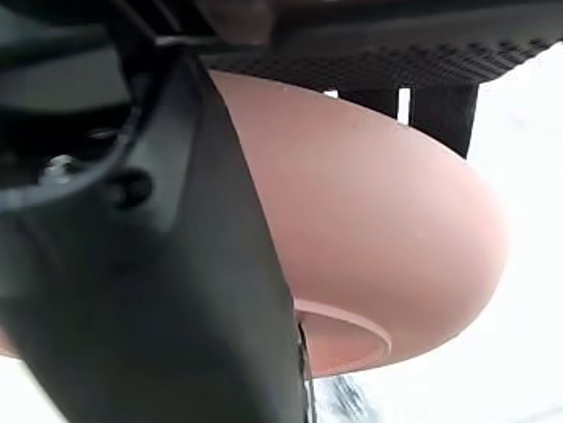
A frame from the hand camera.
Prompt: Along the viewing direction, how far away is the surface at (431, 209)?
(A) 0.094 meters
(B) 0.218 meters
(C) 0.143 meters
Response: (A) 0.094 meters

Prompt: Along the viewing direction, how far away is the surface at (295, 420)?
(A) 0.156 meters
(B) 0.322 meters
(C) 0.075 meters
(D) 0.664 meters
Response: (C) 0.075 meters

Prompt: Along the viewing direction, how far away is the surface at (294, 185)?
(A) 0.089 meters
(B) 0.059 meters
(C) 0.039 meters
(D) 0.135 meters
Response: (A) 0.089 meters

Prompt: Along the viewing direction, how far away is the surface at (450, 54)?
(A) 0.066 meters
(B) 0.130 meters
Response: (A) 0.066 meters

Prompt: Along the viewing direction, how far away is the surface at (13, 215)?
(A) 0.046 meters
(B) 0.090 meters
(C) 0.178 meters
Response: (A) 0.046 meters

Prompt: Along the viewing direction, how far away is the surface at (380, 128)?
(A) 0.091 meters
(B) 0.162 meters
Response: (A) 0.091 meters

